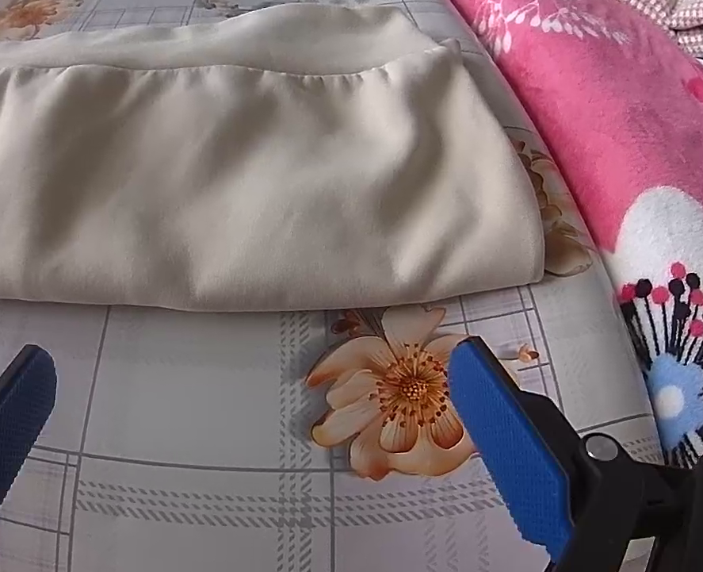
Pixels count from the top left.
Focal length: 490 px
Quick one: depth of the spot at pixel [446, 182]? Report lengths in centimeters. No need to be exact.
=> Approximately 24cm.
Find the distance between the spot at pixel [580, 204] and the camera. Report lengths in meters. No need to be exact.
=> 0.29m or so.
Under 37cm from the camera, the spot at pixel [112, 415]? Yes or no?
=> Yes
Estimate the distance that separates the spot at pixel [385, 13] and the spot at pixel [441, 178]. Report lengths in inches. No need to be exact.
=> Around 7in.
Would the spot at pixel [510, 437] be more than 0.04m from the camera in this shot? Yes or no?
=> Yes
